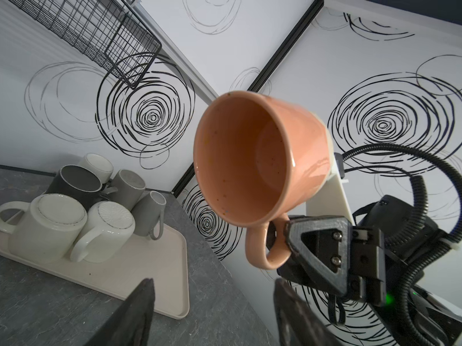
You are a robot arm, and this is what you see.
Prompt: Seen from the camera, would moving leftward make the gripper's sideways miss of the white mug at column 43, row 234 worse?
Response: no

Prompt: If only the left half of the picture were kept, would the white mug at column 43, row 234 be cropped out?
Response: no

